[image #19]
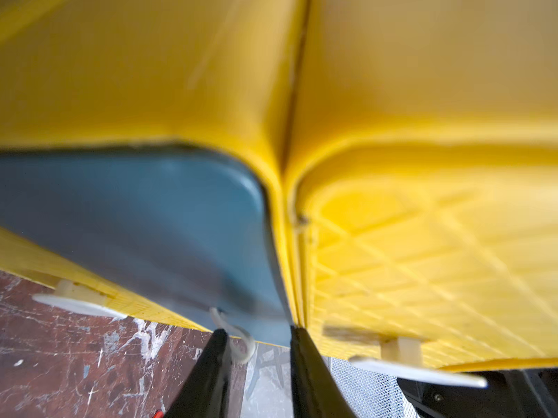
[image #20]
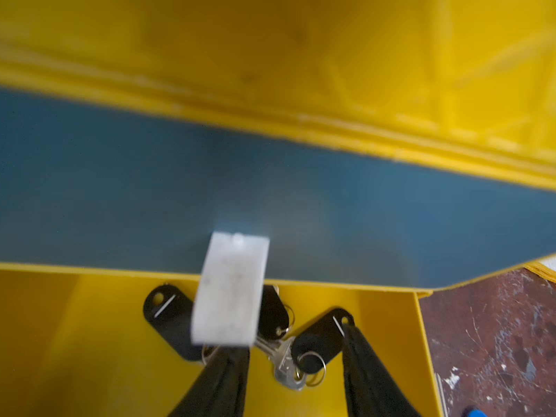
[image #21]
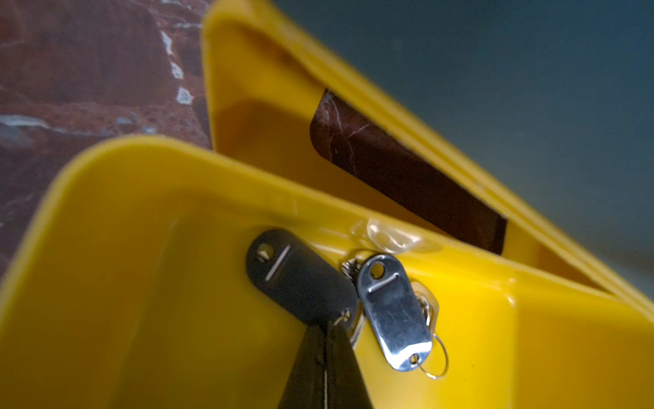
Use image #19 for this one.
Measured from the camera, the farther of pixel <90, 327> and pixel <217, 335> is pixel <90, 327>.
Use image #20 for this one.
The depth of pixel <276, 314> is 0.156 m.
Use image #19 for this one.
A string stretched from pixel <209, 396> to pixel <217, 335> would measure 0.026 m.
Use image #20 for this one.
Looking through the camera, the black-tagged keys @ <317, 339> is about 0.153 m away.
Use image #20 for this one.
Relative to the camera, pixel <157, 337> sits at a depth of 0.142 m.
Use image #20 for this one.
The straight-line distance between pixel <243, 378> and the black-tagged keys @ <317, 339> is 0.078 m.
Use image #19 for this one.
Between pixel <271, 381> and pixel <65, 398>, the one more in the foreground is pixel <65, 398>.
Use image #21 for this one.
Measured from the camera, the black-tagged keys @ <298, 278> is 0.098 m away.
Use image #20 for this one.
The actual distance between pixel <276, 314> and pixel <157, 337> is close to 0.071 m.
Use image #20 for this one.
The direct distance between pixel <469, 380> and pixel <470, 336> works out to 0.031 m.
